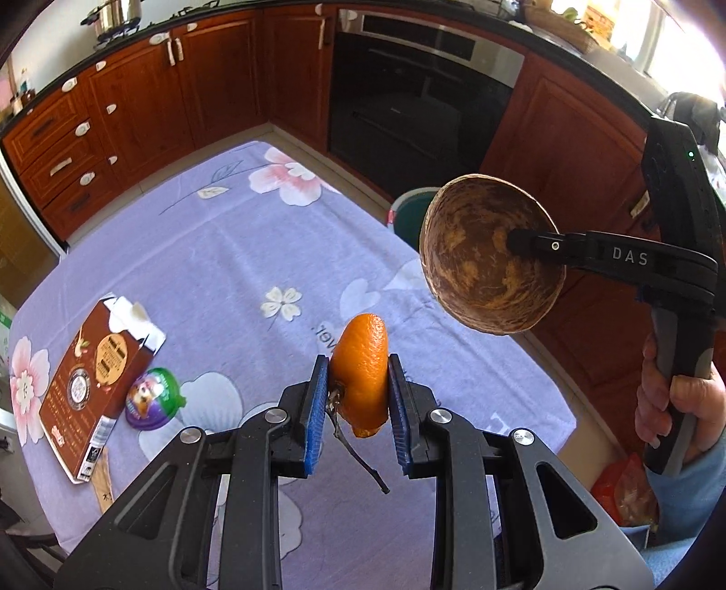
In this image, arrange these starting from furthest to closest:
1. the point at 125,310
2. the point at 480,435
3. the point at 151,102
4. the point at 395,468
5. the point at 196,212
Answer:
the point at 151,102 → the point at 196,212 → the point at 125,310 → the point at 395,468 → the point at 480,435

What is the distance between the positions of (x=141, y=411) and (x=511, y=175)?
75.8 cm

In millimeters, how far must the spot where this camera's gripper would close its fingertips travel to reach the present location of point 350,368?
22

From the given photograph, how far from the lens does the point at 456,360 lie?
0.804ft

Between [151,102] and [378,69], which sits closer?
[378,69]

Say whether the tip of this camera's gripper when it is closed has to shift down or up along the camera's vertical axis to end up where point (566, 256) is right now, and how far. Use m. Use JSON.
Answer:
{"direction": "up", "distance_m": 0.058}

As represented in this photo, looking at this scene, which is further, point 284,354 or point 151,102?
point 151,102

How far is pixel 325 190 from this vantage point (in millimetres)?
348

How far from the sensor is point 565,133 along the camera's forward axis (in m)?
0.367

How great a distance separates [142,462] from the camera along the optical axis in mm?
161

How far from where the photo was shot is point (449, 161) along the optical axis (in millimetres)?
656

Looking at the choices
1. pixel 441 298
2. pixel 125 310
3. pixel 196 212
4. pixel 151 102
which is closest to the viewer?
pixel 441 298

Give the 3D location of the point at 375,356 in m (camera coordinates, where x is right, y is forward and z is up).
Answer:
(0.009, 0.112, -0.025)

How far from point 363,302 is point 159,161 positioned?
51.34 inches

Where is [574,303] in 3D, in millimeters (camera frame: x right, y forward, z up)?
(572, 560, -21)

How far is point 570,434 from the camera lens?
20.2 centimetres

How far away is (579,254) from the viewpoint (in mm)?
121

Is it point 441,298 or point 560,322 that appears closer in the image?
point 441,298

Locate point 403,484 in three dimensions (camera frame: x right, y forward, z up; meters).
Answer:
(0.039, 0.184, -0.152)

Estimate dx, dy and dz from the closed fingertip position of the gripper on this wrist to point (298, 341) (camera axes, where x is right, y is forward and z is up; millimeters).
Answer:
(-49, 111, -6)

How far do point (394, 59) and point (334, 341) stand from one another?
755 millimetres

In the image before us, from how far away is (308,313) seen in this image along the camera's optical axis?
0.257 metres

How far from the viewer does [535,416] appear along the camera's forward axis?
21.8 centimetres

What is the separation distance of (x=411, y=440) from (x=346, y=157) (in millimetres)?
1081

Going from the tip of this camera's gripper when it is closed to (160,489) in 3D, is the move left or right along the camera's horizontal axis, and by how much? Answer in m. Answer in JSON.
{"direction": "left", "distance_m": 0.050}

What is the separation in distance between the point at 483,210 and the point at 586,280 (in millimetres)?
576

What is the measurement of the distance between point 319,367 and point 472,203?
0.148 m
